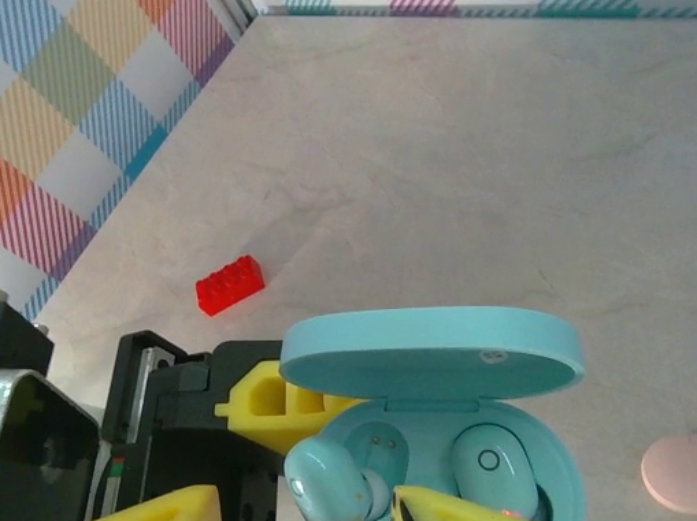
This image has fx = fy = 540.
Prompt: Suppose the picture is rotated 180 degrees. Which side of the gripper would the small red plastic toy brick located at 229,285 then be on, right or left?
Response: right

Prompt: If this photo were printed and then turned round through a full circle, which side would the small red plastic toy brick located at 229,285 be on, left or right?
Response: left

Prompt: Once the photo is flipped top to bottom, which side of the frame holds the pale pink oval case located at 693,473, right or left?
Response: right

